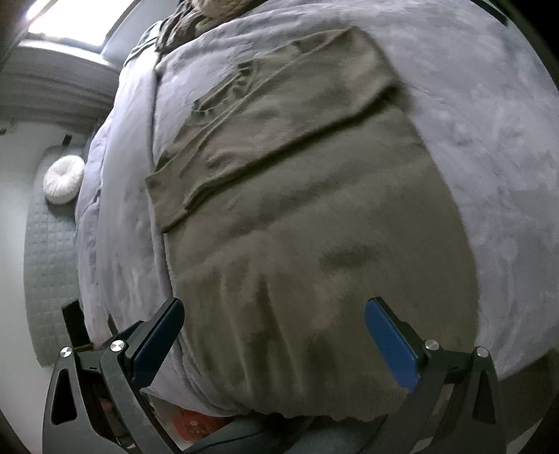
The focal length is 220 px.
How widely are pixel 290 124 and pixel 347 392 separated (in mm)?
305

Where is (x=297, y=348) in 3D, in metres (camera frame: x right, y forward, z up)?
(0.024, 0.198, -0.113)

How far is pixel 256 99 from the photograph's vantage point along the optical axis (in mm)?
270

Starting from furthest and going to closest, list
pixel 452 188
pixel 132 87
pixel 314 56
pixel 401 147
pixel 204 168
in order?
pixel 132 87
pixel 204 168
pixel 314 56
pixel 401 147
pixel 452 188

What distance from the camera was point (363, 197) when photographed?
182 millimetres

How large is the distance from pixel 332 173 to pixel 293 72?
175 millimetres

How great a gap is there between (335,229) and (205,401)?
388 millimetres

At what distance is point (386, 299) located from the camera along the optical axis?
0.16m

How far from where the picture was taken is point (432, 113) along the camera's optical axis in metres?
0.14

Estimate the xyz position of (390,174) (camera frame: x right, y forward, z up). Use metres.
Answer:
(0.106, 0.168, 0.058)

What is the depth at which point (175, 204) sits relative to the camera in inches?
13.83

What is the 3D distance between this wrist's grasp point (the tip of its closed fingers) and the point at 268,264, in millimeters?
103

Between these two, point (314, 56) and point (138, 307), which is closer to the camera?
point (314, 56)

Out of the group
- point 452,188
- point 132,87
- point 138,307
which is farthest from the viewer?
point 132,87

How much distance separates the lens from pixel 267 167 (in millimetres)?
250

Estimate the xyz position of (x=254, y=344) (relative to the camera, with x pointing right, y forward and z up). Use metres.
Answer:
(-0.023, 0.226, -0.123)

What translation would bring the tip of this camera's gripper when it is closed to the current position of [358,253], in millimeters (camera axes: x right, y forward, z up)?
(74, 49, 23)

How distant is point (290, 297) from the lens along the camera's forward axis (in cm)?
20.9

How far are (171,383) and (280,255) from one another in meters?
0.39

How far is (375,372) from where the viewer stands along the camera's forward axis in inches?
5.92

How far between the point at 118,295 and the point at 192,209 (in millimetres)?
416

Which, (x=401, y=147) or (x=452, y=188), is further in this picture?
(x=401, y=147)

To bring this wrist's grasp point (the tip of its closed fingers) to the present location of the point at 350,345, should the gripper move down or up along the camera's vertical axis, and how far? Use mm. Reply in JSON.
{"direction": "down", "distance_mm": 62}

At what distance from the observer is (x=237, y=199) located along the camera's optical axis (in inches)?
10.67

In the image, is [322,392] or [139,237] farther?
[139,237]

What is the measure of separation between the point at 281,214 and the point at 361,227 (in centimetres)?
8.8

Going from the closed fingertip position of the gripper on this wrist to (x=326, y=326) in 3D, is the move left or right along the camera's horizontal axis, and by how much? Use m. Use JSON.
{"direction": "right", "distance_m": 0.048}
